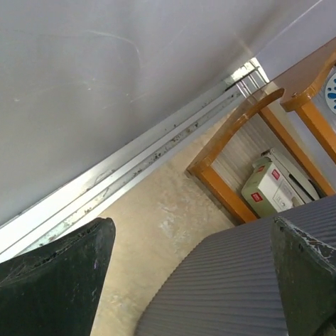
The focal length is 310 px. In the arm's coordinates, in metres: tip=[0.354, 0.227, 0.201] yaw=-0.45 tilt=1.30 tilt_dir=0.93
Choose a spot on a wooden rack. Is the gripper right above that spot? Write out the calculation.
Wooden rack: at (322, 139)
Spot straight below the gripper: (83, 261)
Error right in the picture ~ 0.165 m
Error up in the picture ~ 0.111 m
Picture right, in the arm's axes = (cos(yaw), sin(yaw)) = (cos(-0.45), sin(-0.45)) = (0.900, -0.435)
Picture up, in the arm's axes = (-sin(yaw), cos(yaw)) = (0.435, 0.900)
Move = error right * picture right + error up * picture up = 0.165 * (0.900, -0.435) + 0.111 * (0.435, 0.900) = (0.197, 0.028) m
Goal = tip + move = (0.354, 0.227) + (0.197, 0.028) = (0.551, 0.255) m
Length of the move = sqrt(0.197**2 + 0.028**2) = 0.199 m
Lined up (within 0.02 m)? 0.199 >= 0.02, so no
